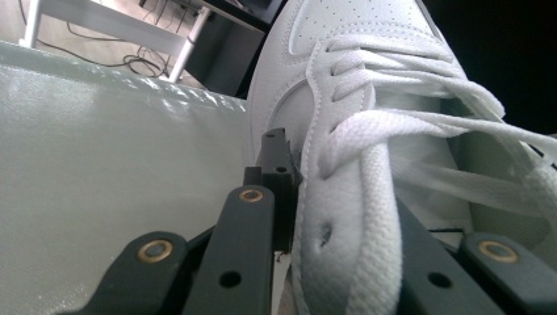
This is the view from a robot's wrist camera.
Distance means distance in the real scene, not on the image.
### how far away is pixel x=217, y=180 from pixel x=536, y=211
20.9 cm

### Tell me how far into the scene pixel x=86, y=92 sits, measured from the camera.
23.4 cm

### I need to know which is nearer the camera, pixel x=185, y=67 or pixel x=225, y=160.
pixel x=225, y=160

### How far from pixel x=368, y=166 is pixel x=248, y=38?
157.9 cm

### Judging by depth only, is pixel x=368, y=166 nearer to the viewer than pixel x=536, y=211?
yes

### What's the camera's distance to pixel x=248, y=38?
150.7 cm

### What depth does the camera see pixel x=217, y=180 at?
25.0 cm

